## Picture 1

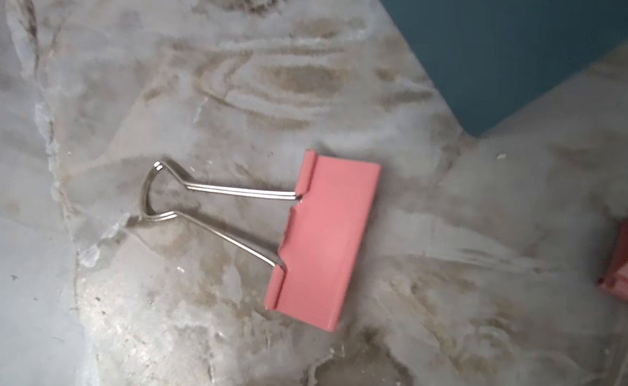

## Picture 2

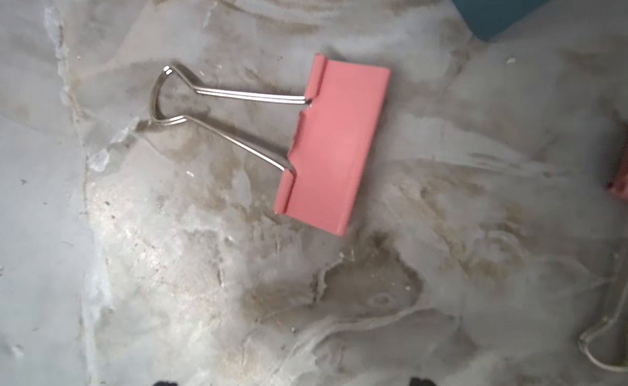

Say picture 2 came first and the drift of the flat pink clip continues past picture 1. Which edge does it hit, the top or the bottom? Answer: The bottom.
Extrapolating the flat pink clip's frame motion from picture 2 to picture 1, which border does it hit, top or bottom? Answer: Bottom.
